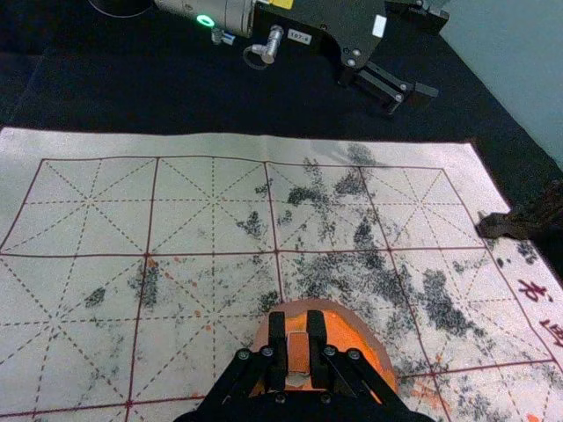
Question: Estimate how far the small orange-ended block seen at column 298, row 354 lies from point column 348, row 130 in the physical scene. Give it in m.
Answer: The distance is about 0.292 m.

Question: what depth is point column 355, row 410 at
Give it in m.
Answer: Roughly 0.104 m.

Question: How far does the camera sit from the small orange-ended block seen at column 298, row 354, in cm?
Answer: The camera is 14.9 cm from the small orange-ended block seen at column 298, row 354.

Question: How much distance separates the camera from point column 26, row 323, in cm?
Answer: It's roughly 21.8 cm from the lens.

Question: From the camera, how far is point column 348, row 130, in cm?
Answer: Around 38.8 cm.

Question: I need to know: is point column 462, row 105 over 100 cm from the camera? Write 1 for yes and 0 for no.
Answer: 0

